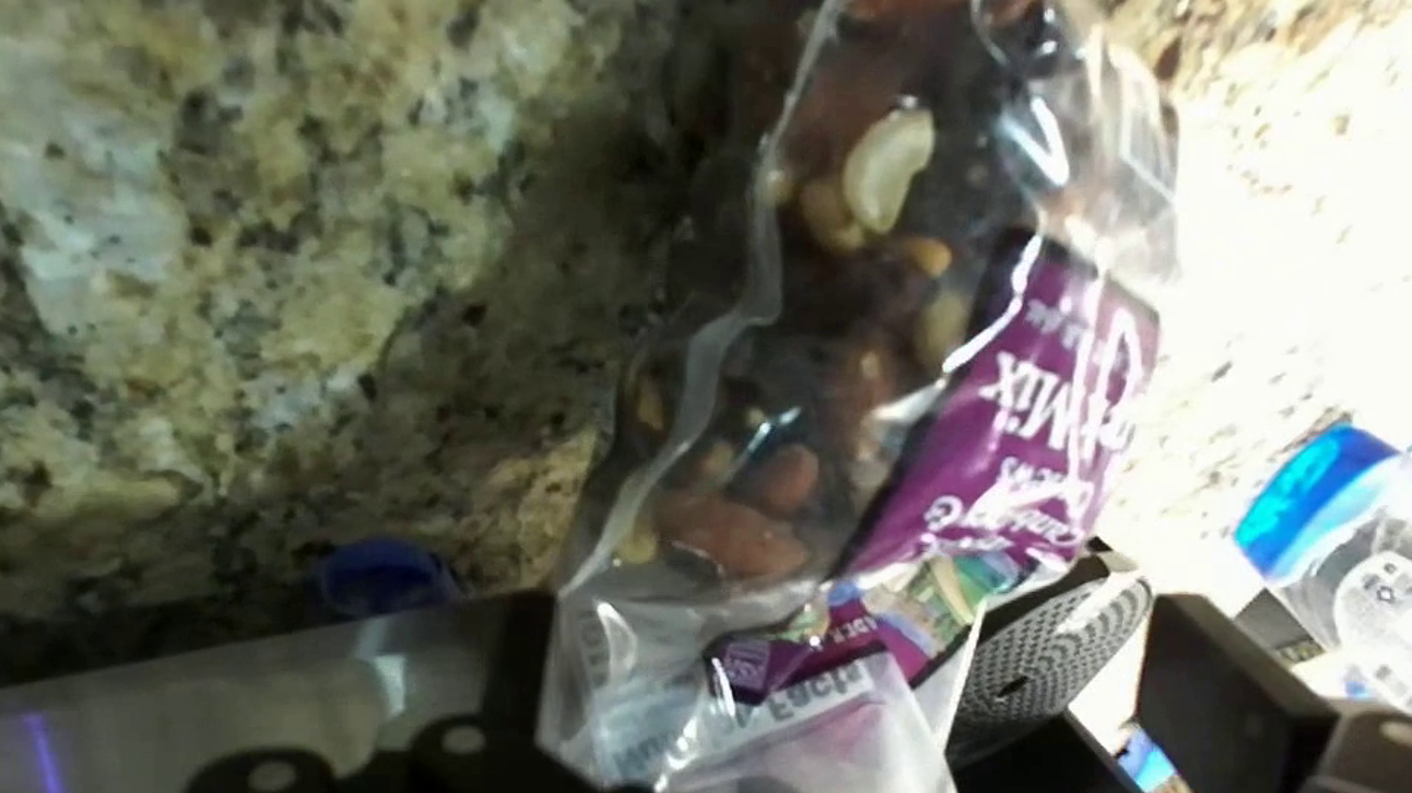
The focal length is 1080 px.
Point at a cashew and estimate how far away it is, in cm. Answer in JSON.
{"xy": [892, 151], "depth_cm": 14.9}
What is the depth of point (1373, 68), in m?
0.264
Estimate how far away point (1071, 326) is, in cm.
16.2
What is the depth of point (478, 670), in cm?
19.7
